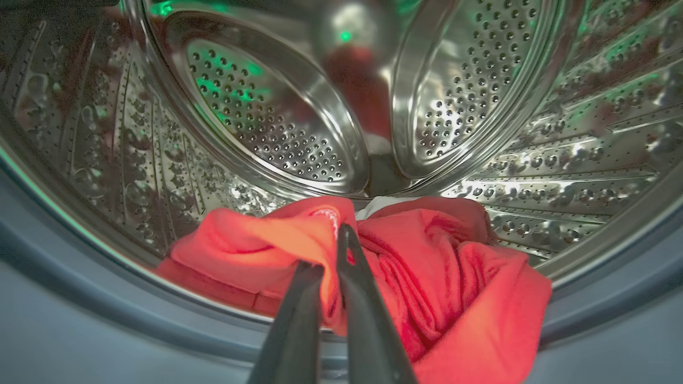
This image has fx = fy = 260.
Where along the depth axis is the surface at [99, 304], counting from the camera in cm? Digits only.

13.9

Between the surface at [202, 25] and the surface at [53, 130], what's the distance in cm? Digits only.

18.4

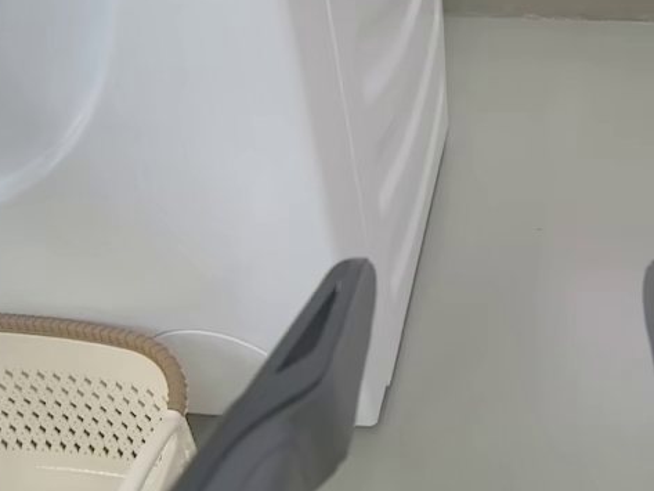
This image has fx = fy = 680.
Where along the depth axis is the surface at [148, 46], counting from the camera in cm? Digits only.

33.9

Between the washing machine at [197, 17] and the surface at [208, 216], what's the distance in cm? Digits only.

12.3

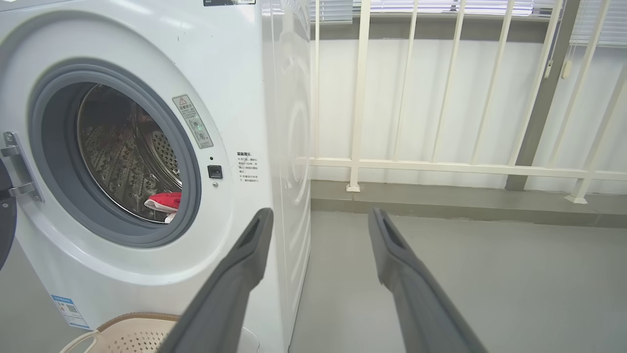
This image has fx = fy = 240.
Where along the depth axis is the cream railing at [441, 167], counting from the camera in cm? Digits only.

121.4

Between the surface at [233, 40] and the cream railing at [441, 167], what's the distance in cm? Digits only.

119.0

